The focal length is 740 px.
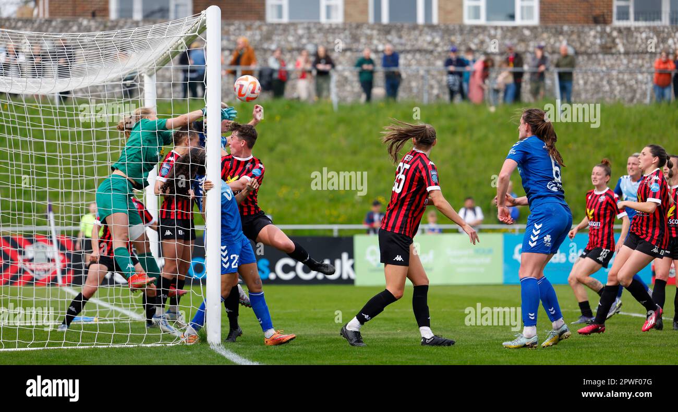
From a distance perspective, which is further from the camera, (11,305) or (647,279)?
(647,279)

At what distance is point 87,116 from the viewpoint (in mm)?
9047

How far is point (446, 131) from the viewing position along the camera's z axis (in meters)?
24.0

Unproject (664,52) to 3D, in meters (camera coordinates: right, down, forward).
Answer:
(10.33, -4.85, 23.58)

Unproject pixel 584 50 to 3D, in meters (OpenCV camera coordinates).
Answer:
(9.12, -5.76, 27.58)

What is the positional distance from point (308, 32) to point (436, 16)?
5.62 metres

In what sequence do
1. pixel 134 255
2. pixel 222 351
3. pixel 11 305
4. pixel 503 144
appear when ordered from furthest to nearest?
pixel 503 144
pixel 11 305
pixel 134 255
pixel 222 351

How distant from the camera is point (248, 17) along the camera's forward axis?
2889 cm

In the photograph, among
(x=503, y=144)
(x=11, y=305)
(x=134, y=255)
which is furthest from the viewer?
(x=503, y=144)

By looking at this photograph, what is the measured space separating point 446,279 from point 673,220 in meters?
8.80

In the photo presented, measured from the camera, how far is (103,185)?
838 cm

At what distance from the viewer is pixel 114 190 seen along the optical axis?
27.4 feet

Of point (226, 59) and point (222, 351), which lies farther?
point (226, 59)

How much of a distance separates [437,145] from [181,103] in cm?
855

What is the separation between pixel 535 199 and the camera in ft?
24.0

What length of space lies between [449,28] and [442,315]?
18873 millimetres

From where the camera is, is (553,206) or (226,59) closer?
(553,206)

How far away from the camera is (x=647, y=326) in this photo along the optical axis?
29.4 feet

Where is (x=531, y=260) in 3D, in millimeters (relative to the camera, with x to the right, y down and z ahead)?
(1869, 529, 7211)

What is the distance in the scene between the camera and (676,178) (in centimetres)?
966

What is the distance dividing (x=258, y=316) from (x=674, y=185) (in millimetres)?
5748

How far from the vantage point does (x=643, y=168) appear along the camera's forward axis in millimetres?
8781
